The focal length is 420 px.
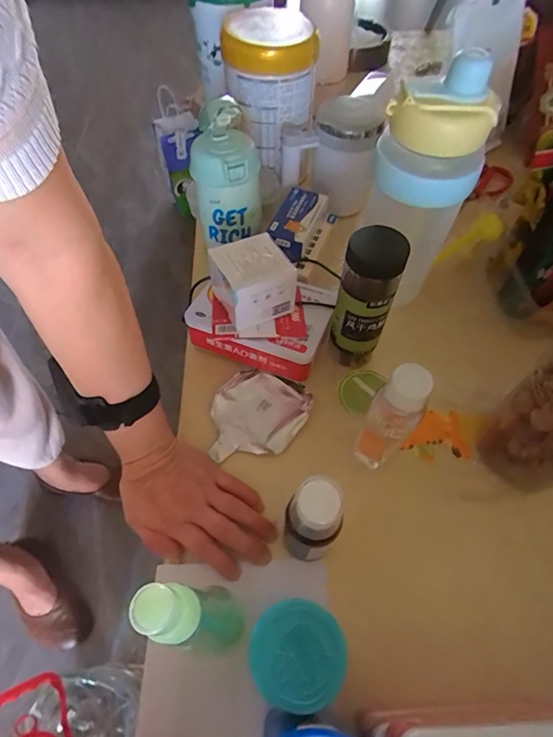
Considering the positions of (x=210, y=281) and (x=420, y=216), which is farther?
(x=210, y=281)

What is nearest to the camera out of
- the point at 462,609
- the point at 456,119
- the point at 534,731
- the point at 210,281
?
the point at 534,731

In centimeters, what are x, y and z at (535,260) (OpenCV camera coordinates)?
(29.0, -12.1, 46.8)

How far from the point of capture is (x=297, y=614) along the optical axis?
252 millimetres

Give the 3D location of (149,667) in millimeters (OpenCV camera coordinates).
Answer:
(-100, 237, 331)

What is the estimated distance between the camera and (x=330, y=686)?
0.23 m

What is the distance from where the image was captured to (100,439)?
34.96 inches

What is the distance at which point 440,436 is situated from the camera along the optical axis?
432mm

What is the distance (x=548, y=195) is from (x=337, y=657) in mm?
485

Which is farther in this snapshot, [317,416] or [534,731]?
[317,416]

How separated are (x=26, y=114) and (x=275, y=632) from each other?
309 millimetres

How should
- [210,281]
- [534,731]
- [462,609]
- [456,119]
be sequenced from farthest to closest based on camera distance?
[210,281], [462,609], [456,119], [534,731]

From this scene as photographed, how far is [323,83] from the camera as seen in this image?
2.202 ft

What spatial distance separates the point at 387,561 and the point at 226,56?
61.9 centimetres

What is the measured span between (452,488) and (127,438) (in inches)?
12.30

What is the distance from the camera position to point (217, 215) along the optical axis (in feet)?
1.61

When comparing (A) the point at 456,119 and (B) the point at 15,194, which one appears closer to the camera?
(B) the point at 15,194

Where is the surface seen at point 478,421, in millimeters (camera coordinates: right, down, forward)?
(210, 55, 435)

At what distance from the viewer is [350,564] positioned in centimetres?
42.5

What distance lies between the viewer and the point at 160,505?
367 mm

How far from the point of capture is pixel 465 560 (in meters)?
0.39

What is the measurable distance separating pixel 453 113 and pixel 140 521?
43.4 centimetres

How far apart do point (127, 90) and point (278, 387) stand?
1679mm
